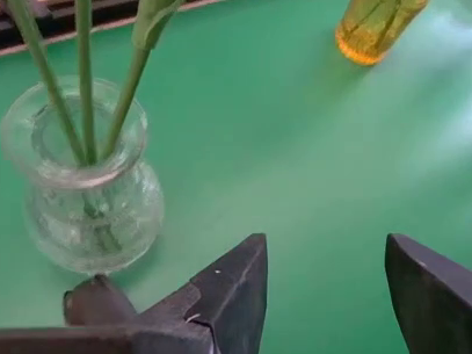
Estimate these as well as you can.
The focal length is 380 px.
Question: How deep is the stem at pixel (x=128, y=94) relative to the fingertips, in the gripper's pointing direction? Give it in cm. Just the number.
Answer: 3.5

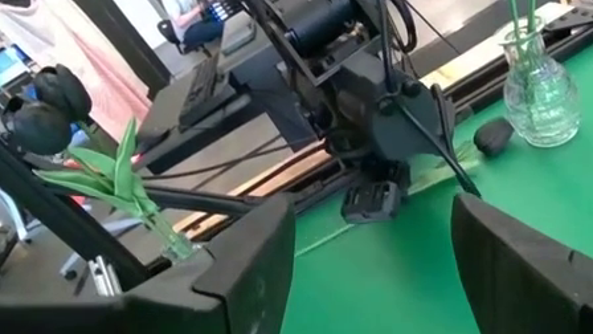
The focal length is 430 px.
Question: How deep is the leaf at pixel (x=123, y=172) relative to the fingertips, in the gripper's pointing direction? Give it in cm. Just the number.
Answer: 23.6

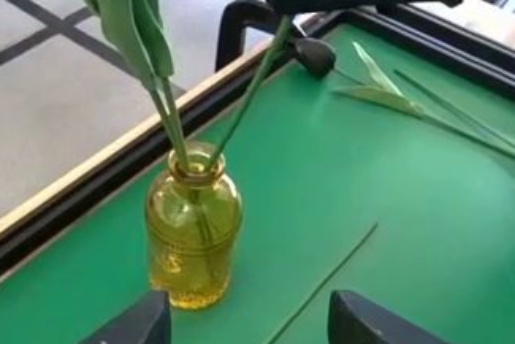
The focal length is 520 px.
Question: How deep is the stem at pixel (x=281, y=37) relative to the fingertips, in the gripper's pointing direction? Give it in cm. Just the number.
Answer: 16.8

